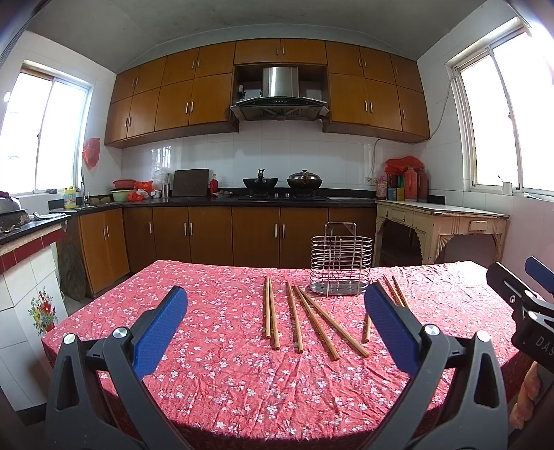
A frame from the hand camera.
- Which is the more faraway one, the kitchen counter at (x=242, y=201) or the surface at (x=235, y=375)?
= kitchen counter at (x=242, y=201)
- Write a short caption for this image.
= Wooden sticks and a wire basket on a kitchen table
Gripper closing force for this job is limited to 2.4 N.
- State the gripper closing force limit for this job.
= 2.4 N
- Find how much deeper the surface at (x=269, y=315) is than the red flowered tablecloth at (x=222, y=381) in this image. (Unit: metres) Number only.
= 0.17
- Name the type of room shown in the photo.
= a kitchen
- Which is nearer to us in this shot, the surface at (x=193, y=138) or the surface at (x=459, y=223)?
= surface at (x=459, y=223)
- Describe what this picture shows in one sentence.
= Black and blue gripper fingers reach over a table with a red patterned cloth, where several wooden sticks lie near a wire basket, in a kitchen with brown cabinets and a range hood.
